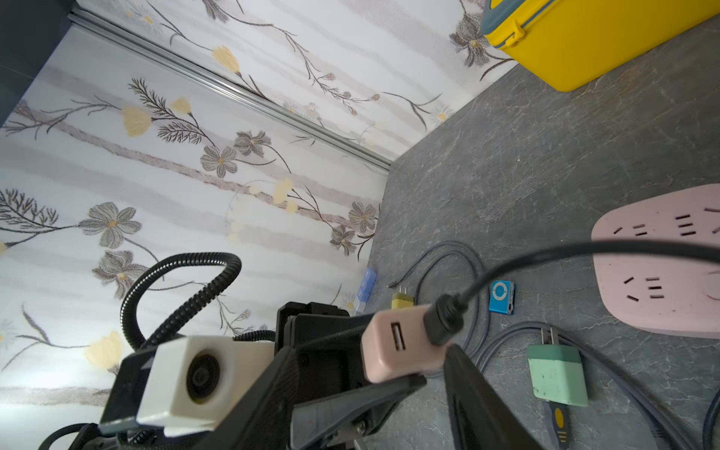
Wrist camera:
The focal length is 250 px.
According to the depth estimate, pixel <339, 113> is 792 mm from the camera.
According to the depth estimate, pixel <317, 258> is 828 mm from the camera.
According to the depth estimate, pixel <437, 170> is 596 mm from the camera.
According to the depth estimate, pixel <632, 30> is 261 mm from the camera.
